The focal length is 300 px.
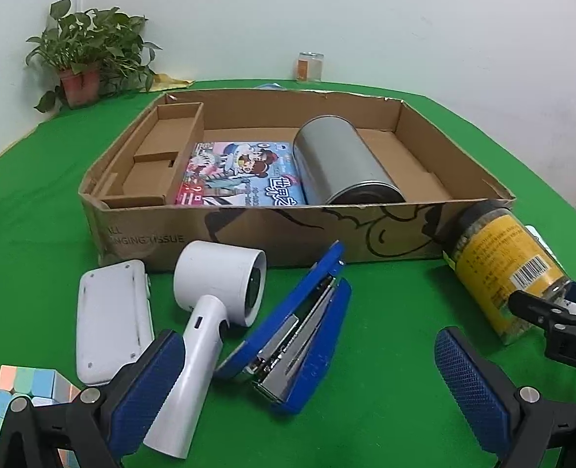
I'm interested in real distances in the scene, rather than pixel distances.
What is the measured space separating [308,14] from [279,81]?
0.293 meters

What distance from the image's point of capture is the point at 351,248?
259 millimetres

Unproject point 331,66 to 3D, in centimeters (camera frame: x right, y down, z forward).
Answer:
(16.0, -66.5, 105.2)

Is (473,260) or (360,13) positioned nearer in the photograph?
(473,260)

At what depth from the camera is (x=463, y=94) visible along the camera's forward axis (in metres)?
1.167

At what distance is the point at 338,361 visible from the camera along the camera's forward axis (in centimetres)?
21.0

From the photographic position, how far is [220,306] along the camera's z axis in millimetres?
189

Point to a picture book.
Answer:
(239, 171)

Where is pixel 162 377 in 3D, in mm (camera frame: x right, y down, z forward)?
(-43, 47, 86)

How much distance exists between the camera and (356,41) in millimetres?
989

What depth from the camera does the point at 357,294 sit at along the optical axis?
0.251 metres

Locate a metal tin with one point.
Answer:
(342, 161)

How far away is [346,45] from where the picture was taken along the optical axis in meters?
0.998

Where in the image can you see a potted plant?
[82,48]

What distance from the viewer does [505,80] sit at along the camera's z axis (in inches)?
43.73

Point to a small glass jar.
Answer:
(310, 65)

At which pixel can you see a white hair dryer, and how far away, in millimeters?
[219, 279], 191 millimeters

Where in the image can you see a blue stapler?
(303, 328)

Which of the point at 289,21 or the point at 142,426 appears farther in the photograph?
the point at 289,21

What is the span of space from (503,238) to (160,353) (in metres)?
0.257

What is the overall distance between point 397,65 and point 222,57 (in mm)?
716

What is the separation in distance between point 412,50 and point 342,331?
126.3cm
